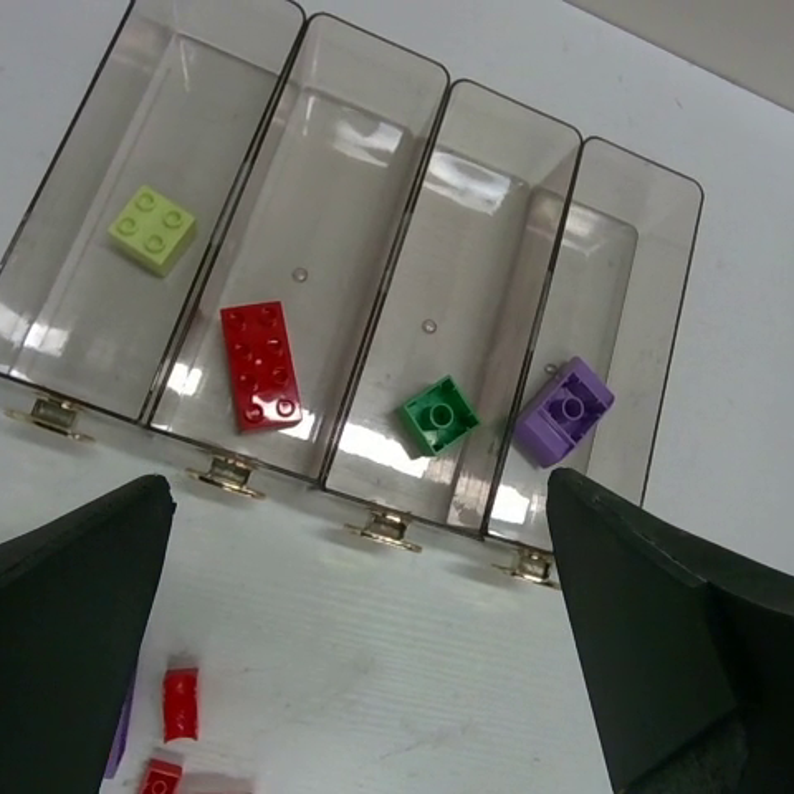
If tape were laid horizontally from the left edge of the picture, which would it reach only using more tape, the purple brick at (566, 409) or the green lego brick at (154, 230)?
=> the purple brick
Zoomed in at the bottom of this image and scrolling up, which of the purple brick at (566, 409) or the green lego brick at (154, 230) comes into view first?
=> the purple brick
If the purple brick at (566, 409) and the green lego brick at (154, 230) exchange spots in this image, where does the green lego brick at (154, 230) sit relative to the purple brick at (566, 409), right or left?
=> right
